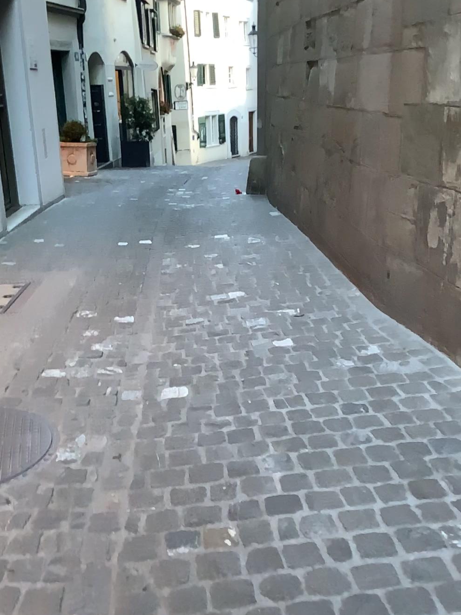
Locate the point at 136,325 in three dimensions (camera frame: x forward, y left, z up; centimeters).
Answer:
(385, 48, -9)

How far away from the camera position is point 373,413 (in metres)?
2.69

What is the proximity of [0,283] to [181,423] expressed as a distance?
2.34 m

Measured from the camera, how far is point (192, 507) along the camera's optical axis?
220 centimetres

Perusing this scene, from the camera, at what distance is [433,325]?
329cm

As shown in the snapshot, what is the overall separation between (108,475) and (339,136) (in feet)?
9.97

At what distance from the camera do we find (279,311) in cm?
391

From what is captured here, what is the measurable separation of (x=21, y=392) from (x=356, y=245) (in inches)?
85.9

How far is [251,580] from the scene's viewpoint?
6.09ft

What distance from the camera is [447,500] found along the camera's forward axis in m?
2.12

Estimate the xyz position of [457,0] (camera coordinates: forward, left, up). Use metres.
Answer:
(2.93, -0.89, 1.20)

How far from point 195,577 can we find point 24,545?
0.50 m

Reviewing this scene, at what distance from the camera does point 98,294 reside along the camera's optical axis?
441 cm

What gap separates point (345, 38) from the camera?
4.48 m

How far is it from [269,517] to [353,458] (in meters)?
0.41

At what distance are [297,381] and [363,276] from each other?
1.41 m

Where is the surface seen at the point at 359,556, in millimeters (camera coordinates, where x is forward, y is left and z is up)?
(1916, -330, -633)

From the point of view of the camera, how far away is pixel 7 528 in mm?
2124
